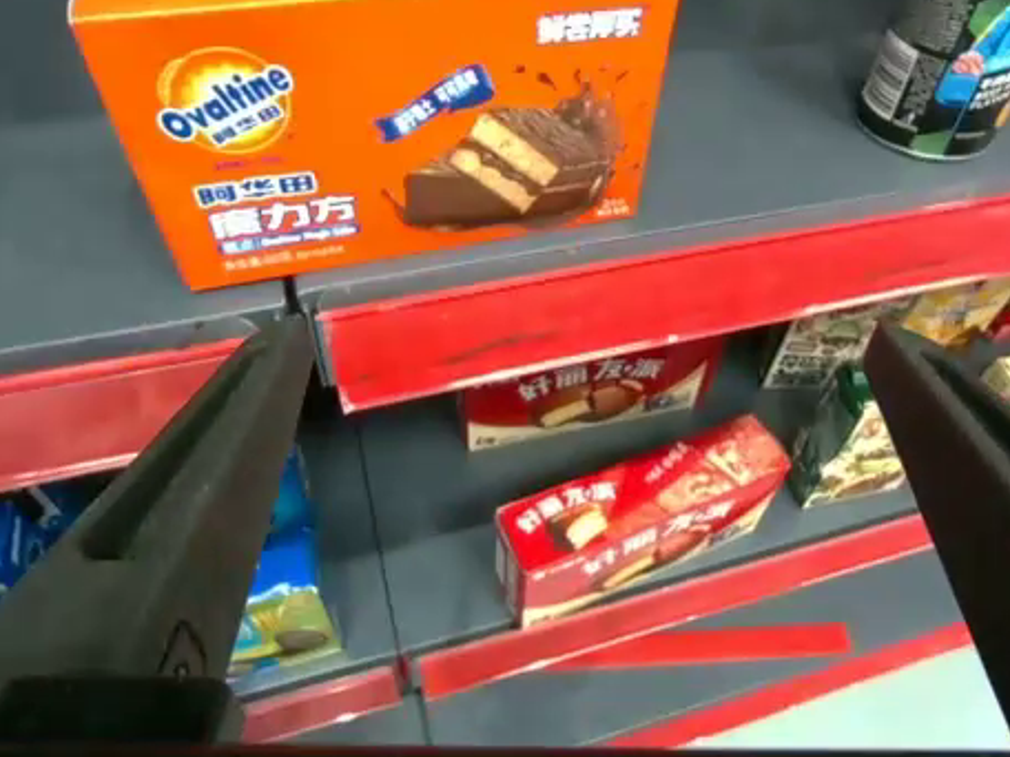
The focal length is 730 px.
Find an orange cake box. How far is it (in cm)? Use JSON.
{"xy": [370, 111], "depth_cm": 23.9}
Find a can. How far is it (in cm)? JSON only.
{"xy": [984, 14], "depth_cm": 29.6}
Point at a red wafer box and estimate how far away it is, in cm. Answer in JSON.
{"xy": [630, 519], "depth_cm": 56.4}
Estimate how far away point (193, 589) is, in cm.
8.0
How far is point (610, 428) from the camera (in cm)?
74.0
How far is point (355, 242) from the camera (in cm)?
27.4
